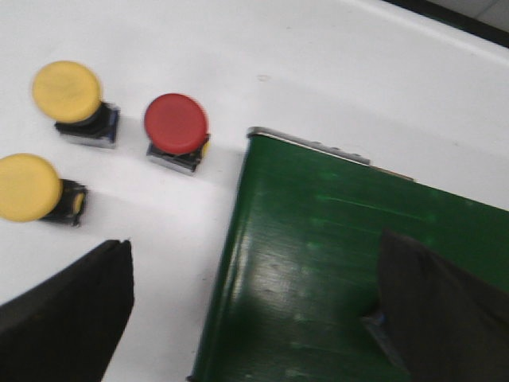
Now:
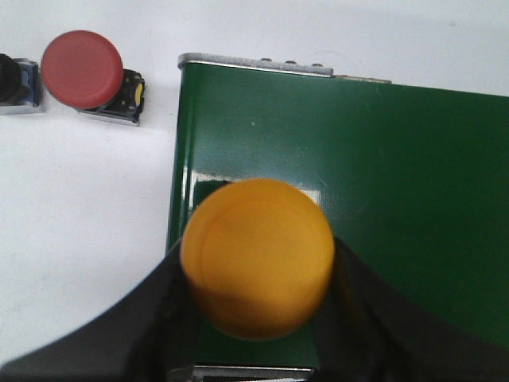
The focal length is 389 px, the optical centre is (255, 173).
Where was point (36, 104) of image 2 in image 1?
[112, 141]
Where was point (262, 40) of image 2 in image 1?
[305, 126]
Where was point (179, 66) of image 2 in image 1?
[247, 135]
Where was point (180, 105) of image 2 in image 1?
[244, 166]
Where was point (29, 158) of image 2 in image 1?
[91, 186]
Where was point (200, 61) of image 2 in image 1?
[267, 134]
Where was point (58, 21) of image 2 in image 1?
[142, 78]
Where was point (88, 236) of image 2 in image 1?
hidden
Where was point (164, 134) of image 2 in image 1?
[211, 186]
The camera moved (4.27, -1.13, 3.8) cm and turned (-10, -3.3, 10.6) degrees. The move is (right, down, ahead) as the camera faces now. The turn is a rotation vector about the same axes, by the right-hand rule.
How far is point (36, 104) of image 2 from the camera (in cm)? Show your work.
In image 1: (112, 141)
Lens distortion: small
Corrected for the turn = (112, 141) rotated by (10, 3.3, -10.6) degrees = (124, 98)
Parallax in x = 124 - 36 = 88 px
Pixels from centre = 124 - 255 = -131 px
Depth = (focal length · move right - pixels from centre · move ahead) / parallax = (389 · 4.27 - (-131) · 3.8) / 88 = (1661.03 - (-497.8)) / 88 = 2158.83 / 88 = 24.5 cm
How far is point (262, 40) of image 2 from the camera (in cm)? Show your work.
In image 1: (305, 126)
Lens distortion: small
Corrected for the turn = (305, 126) rotated by (10, 3.3, -10.6) degrees = (314, 43)
Parallax in x = 314 - 262 = 52 px
Pixels from centre = 314 - 255 = 59 px
Depth = (focal length · move right - pixels from centre · move ahead) / parallax = (389 · 4.27 - 59 · 3.8) / 52 = (1661.03 - 224.2) / 52 = 1436.83 / 52 = 27.6 cm
